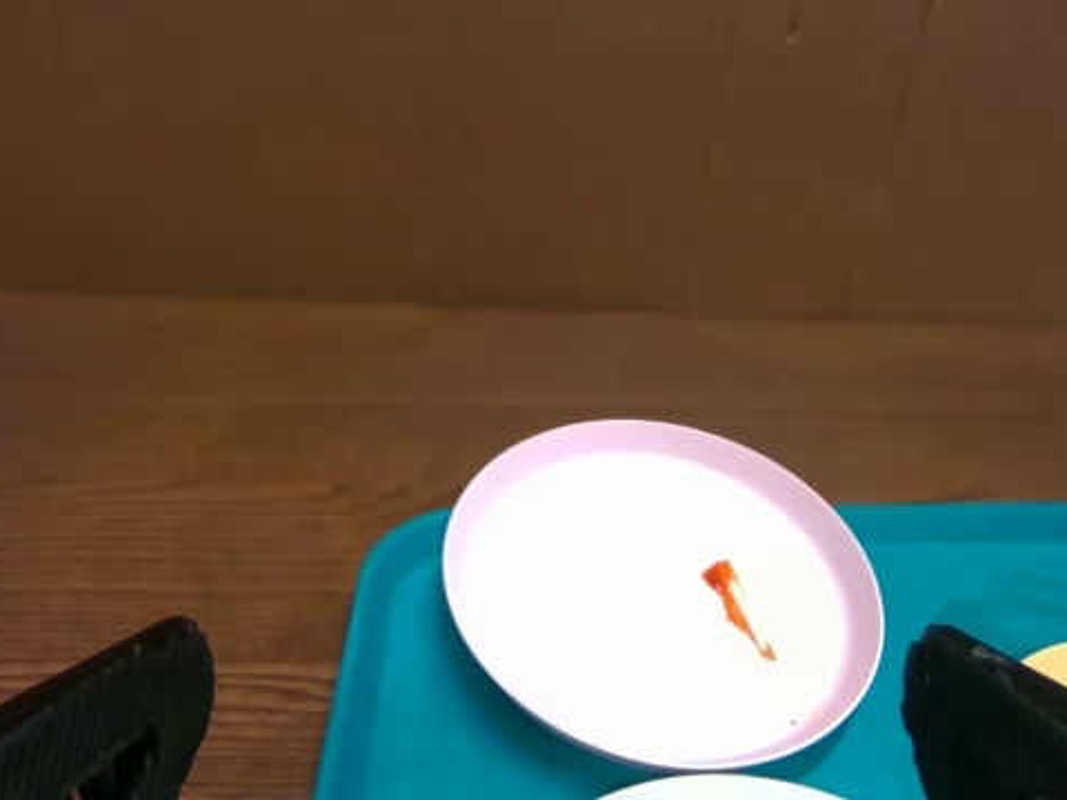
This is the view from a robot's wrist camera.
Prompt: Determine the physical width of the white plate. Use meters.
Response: 0.183

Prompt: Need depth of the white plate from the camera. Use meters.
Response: 0.336

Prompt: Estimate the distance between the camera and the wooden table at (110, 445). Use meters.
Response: 0.409

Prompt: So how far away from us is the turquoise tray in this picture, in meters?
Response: 0.352

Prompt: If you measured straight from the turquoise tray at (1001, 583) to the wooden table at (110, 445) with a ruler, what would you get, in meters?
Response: 0.482

